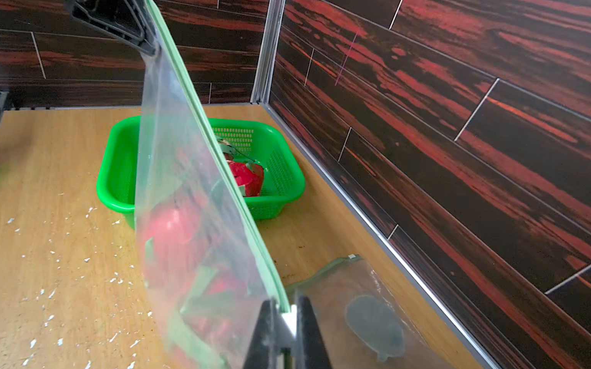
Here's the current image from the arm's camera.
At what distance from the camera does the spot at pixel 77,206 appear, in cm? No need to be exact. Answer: 46 cm, roughly.
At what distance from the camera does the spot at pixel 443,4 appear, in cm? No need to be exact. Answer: 44 cm, roughly.
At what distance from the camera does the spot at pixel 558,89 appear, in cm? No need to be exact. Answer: 36 cm, roughly.
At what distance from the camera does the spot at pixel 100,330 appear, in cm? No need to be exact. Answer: 35 cm, roughly.
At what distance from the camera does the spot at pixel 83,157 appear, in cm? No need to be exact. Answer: 54 cm, roughly.
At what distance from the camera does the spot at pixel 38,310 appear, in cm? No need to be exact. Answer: 34 cm, roughly.
